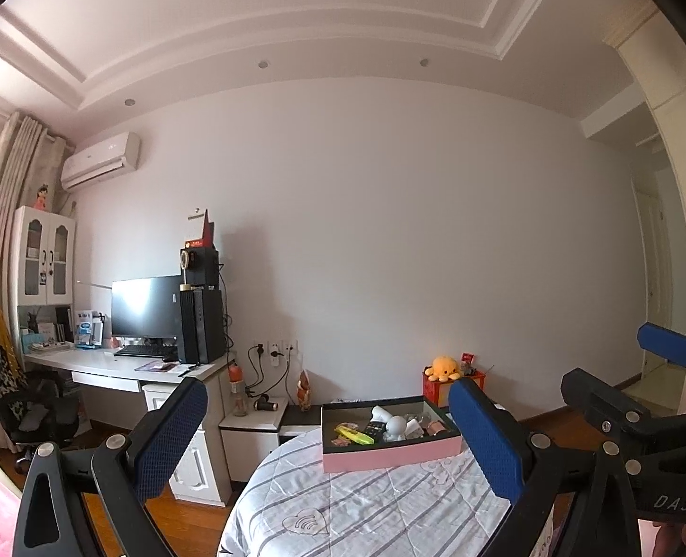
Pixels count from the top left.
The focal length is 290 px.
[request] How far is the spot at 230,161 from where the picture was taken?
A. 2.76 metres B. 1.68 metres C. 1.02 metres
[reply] B.
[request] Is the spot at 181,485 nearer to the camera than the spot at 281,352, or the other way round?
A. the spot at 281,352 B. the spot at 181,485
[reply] B.
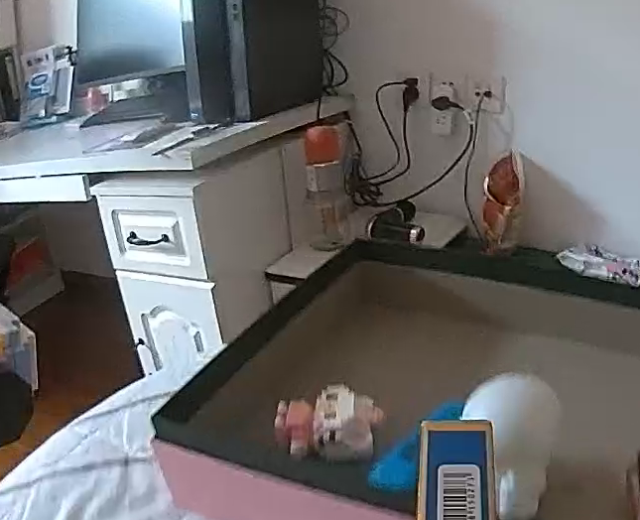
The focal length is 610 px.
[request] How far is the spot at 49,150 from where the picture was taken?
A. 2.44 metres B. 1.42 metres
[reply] B.
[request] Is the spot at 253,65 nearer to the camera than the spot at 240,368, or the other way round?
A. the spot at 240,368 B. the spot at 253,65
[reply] A.
